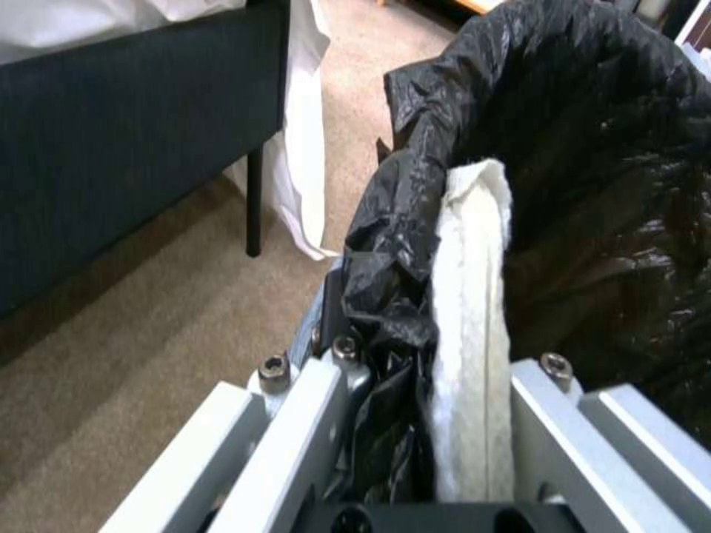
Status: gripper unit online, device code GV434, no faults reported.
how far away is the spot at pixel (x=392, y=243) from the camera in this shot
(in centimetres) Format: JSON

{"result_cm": 9.7}

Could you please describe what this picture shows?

A gripper with pale metal fingers is at a bin lined with a black plastic bag, with a strip of white, soft-looking material between the fingers and a beige carpet in the background.

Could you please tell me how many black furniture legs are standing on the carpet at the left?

One leg

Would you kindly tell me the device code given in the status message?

The device code is GV434.

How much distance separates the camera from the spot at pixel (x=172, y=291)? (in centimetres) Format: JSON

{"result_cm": 58.7}

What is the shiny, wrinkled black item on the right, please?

A plastic bin bag

